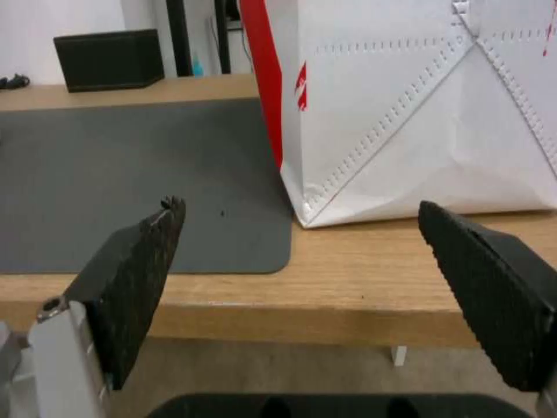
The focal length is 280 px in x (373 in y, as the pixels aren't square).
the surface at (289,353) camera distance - 107.5 centimeters
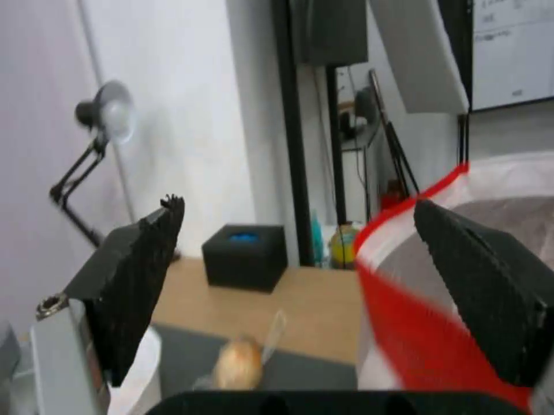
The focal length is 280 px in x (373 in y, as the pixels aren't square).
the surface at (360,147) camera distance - 176.6 centimeters
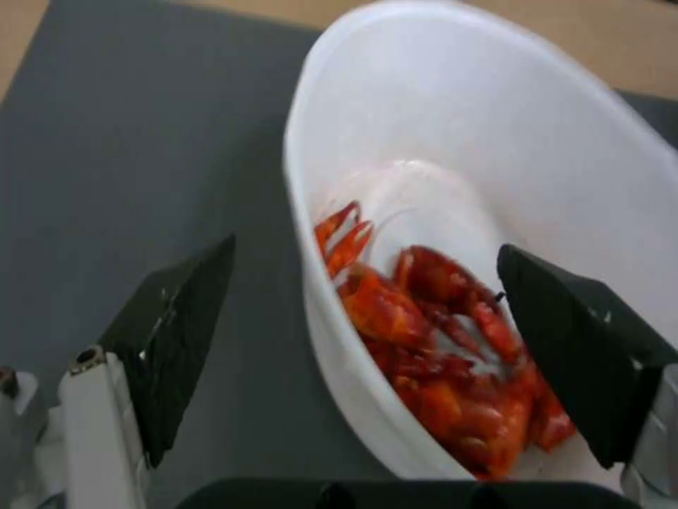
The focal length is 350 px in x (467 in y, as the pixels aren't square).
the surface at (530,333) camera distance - 10.7 centimeters
